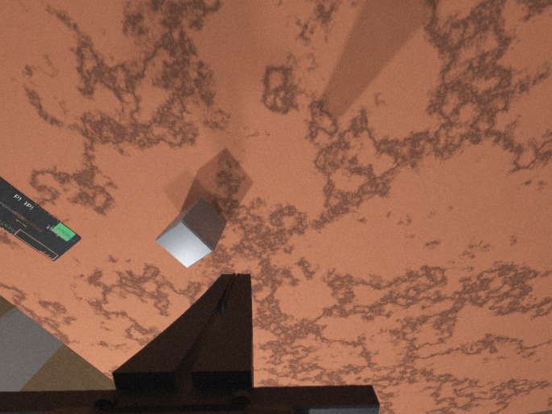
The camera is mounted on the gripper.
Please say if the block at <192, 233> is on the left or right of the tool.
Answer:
Left.
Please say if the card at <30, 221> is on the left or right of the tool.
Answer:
Left.
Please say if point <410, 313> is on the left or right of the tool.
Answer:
Right.
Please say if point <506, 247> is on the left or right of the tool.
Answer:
Right.
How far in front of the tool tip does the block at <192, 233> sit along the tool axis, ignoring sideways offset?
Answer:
4.1 centimeters.
